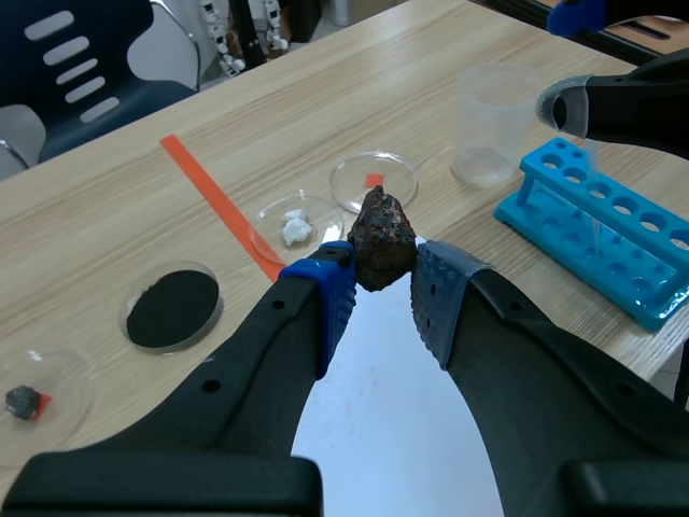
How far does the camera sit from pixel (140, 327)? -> 353 mm.
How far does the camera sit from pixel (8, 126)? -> 975 mm.
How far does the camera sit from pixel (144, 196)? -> 454 mm.
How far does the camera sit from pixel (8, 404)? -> 304 mm.
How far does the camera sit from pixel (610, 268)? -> 344 mm.
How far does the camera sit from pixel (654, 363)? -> 311 mm.
